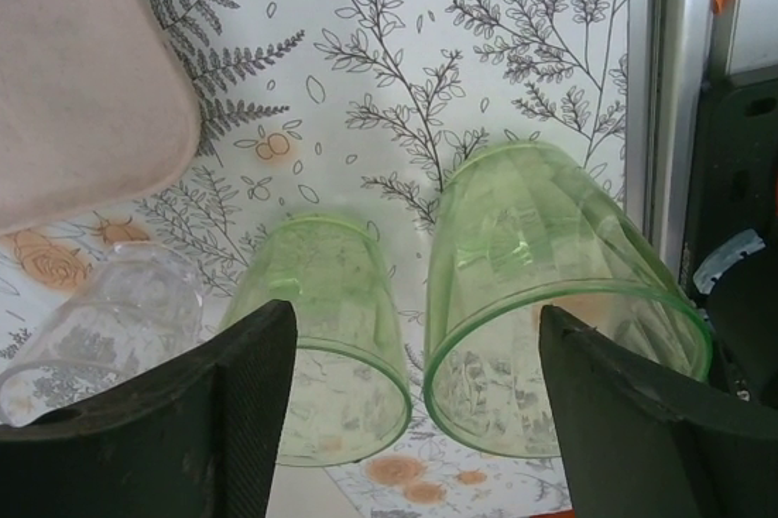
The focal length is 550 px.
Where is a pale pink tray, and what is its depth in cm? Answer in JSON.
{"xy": [82, 120], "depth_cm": 19.4}
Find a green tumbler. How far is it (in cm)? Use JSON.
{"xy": [531, 236], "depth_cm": 15.6}
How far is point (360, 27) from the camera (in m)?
0.181
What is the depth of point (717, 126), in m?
0.199
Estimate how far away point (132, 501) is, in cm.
6.5
